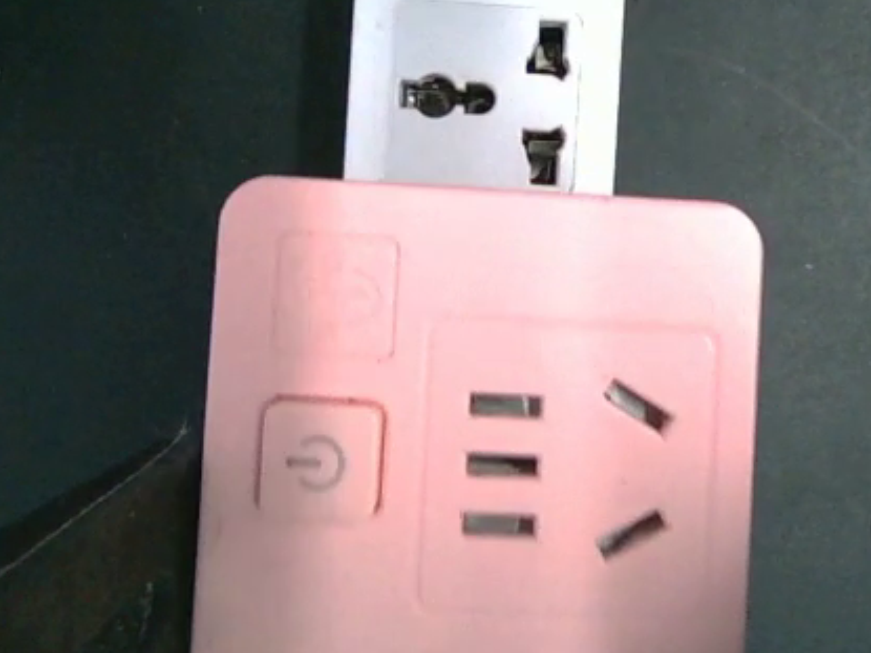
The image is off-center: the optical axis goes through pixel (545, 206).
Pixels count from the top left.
Input: the fingertips are the origin. camera axes are x forward, y left, z up. where is the adapter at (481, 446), in centimetres?
Output: -0.8, 0.8, 0.7
Input: What is the position of the plug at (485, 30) relative to the gripper's fingertip point, as x, y, z in centimetres with camera axes x forward, y left, z up?
Output: 5.1, 1.1, 6.4
